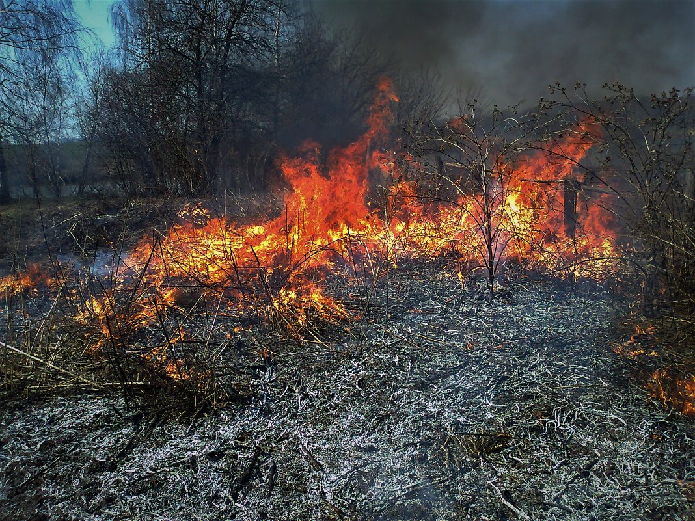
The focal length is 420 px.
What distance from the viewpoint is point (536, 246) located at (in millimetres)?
5293

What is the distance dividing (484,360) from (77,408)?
122 inches

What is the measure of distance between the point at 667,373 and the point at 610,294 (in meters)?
1.49

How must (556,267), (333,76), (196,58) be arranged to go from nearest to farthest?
(556,267)
(196,58)
(333,76)

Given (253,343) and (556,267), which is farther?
(556,267)

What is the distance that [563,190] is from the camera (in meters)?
5.68

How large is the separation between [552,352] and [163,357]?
10.5ft

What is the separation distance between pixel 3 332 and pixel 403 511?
14.3ft

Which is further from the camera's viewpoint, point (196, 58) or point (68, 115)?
point (68, 115)

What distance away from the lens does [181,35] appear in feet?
39.0

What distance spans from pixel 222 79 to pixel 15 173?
774 cm

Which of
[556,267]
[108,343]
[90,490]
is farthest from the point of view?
[556,267]

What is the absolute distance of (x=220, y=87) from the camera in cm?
1201

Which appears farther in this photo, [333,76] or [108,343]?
[333,76]

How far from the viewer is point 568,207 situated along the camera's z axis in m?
5.96

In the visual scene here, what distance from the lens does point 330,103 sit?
13422mm

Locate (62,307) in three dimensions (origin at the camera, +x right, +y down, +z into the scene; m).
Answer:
(-2.62, 0.44, 3.87)

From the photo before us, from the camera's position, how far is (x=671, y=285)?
344cm

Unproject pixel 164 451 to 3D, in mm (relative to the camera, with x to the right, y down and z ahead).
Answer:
(-1129, 1183, 2602)

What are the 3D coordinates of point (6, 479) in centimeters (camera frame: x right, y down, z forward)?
(-199, 128, 245)

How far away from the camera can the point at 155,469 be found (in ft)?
8.11

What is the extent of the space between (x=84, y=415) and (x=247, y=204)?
7409 millimetres

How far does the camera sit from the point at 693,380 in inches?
107
